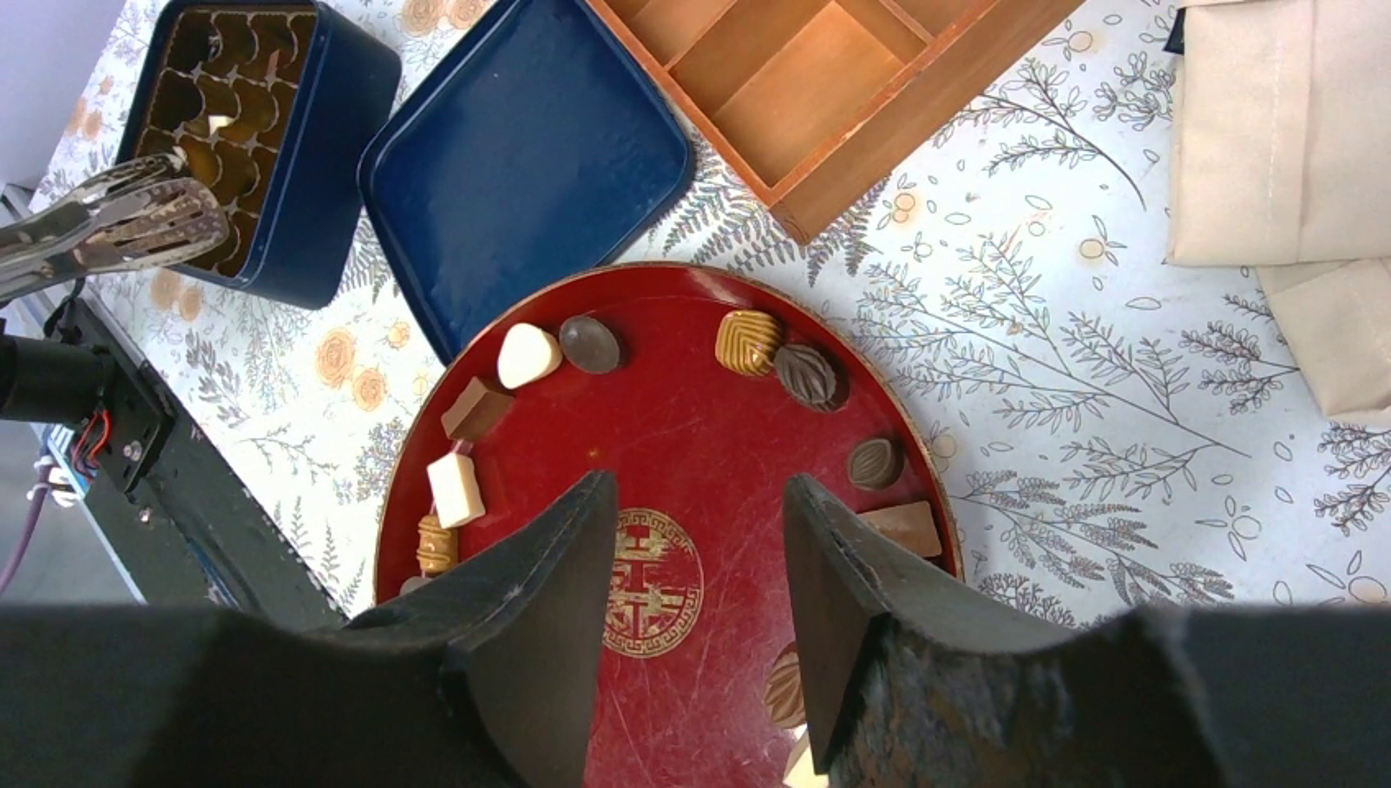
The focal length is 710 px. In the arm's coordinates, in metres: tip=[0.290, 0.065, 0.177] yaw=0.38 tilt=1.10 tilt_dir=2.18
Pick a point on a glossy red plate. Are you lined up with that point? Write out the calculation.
Glossy red plate: pixel (702, 435)
Going straight down, the gripper lands at: (867, 506)
Gap right in the picture: about -0.076 m
Gap up in the picture: about 0.035 m
Picture right, in the arm's axes = (cos(yaw), sin(yaw)) = (cos(0.38), sin(0.38)) = (0.929, 0.371)
Picture up, in the arm's axes = (-sin(yaw), cos(yaw)) = (-0.371, 0.929)
Move = gap right * picture right + gap up * picture up = -0.076 * (0.929, 0.371) + 0.035 * (-0.371, 0.929) = (-0.084, 0.004) m
Goal = tip + move = (0.290, 0.065) + (-0.084, 0.004) = (0.206, 0.069) m
Length of the move = sqrt((-0.084)^2 + 0.004^2) = 0.084 m
Lined up (within 0.02 m)? 0.084 >= 0.02, so no
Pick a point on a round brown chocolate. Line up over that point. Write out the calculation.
Round brown chocolate: pixel (591, 348)
Going straight down, the gripper lands at: (867, 506)
Gap right in the picture: about -0.127 m
Gap up in the picture: about 0.079 m
Picture right, in the arm's axes = (cos(yaw), sin(yaw)) = (cos(0.38), sin(0.38)) = (0.929, 0.371)
Picture up, in the arm's axes = (-sin(yaw), cos(yaw)) = (-0.371, 0.929)
Move = gap right * picture right + gap up * picture up = -0.127 * (0.929, 0.371) + 0.079 * (-0.371, 0.929) = (-0.147, 0.026) m
Goal = tip + move = (0.290, 0.065) + (-0.147, 0.026) = (0.143, 0.091) m
Length of the move = sqrt((-0.147)^2 + 0.026^2) = 0.149 m
Lined up to begin with (within 0.02 m)? 0.149 >= 0.02, so no
